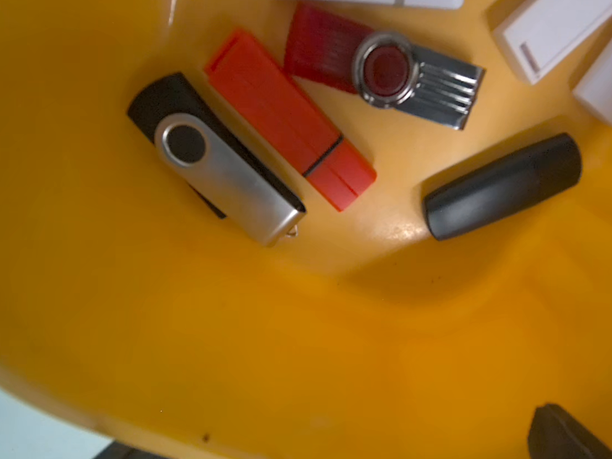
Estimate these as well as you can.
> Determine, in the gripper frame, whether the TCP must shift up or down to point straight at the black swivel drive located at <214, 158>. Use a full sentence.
In gripper coordinates, pointing straight at the black swivel drive located at <214, 158> requires the gripper to move up.
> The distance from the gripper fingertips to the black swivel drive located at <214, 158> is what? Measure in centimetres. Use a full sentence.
The black swivel drive located at <214, 158> lies roughly 7.8 cm from the fingertips.
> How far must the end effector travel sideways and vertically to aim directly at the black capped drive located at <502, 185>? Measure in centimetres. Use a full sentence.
The in-plane displacement between the gripper axis and the black capped drive located at <502, 185> amounts to 4.7 cm right and 4.1 cm up.
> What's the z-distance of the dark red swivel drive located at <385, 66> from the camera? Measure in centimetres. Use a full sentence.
The distance from the camera to the dark red swivel drive located at <385, 66> is 10.2 cm.
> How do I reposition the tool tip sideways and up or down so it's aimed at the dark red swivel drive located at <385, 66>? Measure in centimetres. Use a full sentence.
To face the dark red swivel drive located at <385, 66> head-on, the hand should translate 0.7 cm right and 7.6 cm up.
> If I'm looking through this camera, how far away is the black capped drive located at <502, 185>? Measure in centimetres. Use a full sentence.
The camera's distance to the black capped drive located at <502, 185> comes out to 12.3 cm.
